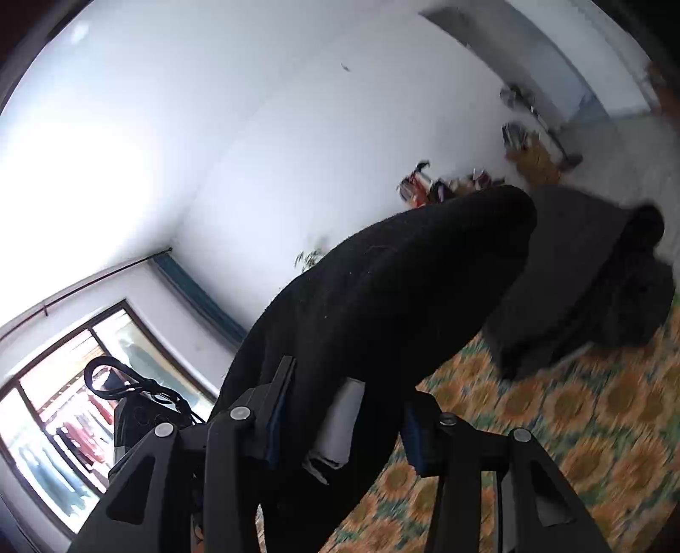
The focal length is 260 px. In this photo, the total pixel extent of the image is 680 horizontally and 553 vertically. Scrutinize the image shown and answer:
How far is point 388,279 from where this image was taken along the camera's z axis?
0.293 ft

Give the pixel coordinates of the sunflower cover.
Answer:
(574, 404)

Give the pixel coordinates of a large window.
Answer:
(64, 404)

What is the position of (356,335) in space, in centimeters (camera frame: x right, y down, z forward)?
(0.5, 1.3, 8.9)

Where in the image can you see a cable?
[151,386]

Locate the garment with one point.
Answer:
[595, 277]

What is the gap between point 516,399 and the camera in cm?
26.3

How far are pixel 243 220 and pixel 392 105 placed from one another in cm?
191.3

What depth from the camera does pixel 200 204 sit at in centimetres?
259.8

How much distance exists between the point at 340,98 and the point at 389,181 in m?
0.963

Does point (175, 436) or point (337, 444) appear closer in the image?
point (175, 436)

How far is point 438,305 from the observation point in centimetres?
9.4

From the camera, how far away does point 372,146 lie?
6.893ft

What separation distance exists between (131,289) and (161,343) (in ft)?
2.636

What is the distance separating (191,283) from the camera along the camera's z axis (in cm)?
298.1

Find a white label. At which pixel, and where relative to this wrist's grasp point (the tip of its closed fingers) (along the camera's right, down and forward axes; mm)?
(340, 421), offset (-2, 8, -44)

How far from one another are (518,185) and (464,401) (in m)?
2.572

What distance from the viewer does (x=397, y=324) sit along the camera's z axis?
90mm

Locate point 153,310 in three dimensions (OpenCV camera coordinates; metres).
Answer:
(-2.220, 0.164, 2.498)

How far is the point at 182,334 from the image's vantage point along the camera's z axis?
259.6 centimetres

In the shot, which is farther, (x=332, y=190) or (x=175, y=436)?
(x=332, y=190)

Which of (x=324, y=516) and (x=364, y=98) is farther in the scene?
(x=364, y=98)
